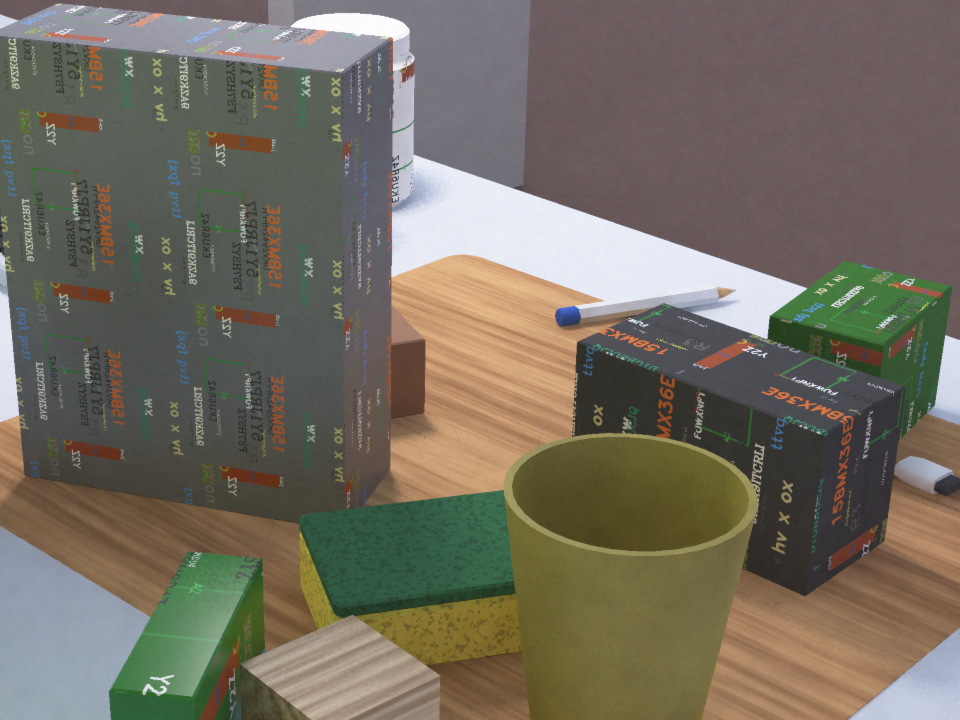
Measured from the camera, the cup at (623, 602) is 58.2 centimeters away.
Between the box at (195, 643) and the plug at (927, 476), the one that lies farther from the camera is the plug.
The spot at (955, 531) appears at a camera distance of 79.0 centimeters.
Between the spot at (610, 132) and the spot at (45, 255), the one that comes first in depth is the spot at (45, 255).
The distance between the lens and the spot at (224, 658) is 58.2 centimeters.
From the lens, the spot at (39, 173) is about 74.7 centimeters away.
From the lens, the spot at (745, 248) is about 309.3 centimeters away.
